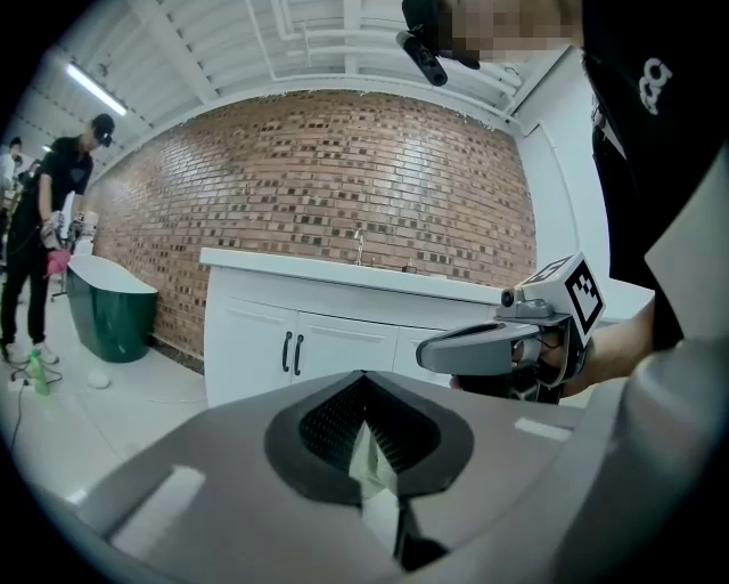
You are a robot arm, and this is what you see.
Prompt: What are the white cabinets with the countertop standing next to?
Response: They are standing next to a brick wall.

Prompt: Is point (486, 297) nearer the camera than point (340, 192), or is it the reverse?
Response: point (486, 297)

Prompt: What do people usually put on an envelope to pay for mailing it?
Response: A postage stamp

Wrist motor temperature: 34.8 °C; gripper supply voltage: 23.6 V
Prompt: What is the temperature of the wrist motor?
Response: The wrist motor temperature is 34.8 °C.

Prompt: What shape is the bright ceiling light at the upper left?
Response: It is a long, straight, thin strip.

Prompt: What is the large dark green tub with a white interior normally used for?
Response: It is normally used for taking a bath.

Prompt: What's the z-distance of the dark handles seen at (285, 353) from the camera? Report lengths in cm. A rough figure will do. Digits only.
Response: 46

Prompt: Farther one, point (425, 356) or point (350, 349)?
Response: point (350, 349)

